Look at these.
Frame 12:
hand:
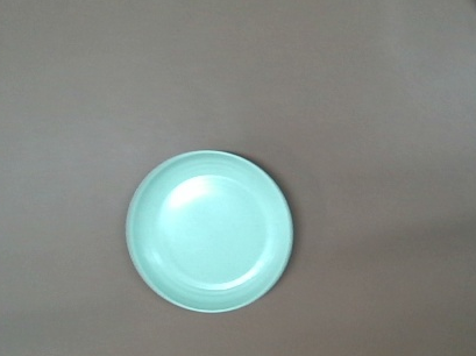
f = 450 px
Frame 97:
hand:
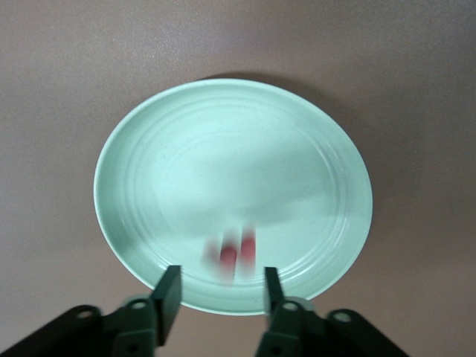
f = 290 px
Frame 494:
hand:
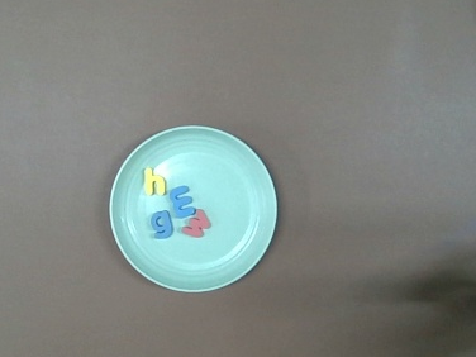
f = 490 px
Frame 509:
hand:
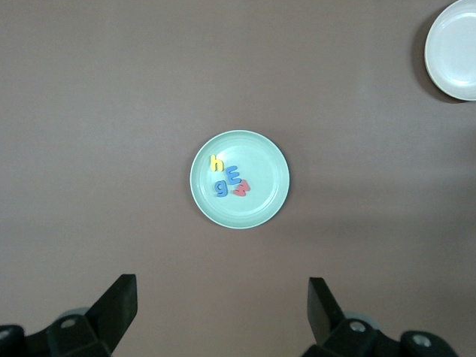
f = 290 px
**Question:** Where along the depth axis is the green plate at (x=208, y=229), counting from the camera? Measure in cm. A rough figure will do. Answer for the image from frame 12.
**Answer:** Around 57 centimeters

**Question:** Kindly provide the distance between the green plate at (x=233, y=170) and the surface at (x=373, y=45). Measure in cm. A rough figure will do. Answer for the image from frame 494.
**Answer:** Around 23 centimeters

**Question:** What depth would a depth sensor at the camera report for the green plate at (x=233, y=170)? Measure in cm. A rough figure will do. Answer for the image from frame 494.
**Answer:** Around 60 centimeters

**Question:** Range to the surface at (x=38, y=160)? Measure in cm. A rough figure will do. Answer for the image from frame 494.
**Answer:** Around 59 centimeters

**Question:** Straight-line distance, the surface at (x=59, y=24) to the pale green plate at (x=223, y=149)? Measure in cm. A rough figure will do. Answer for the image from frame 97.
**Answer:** Around 13 centimeters

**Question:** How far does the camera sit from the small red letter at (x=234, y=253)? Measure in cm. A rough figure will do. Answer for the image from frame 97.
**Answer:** Around 25 centimeters

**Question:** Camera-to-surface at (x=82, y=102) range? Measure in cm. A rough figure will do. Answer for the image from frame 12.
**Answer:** Around 58 centimeters

